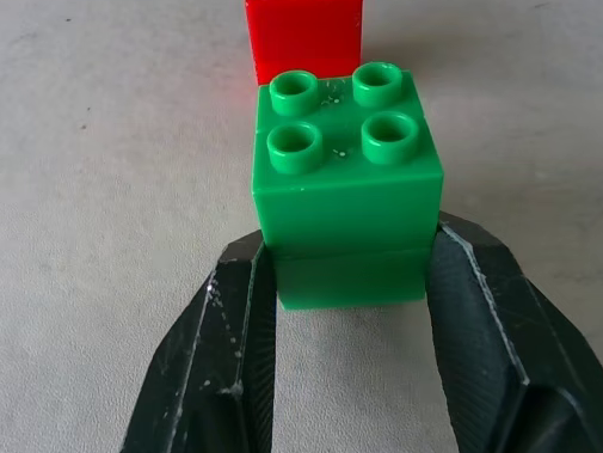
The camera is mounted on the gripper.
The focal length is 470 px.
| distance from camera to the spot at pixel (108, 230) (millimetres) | 135 |
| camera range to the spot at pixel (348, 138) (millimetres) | 87 |
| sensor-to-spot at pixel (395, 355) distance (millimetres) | 104 |
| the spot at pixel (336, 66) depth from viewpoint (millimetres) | 142 |
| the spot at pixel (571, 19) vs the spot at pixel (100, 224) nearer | spot at pixel (100, 224) |
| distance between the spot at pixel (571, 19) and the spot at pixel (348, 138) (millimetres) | 145 |
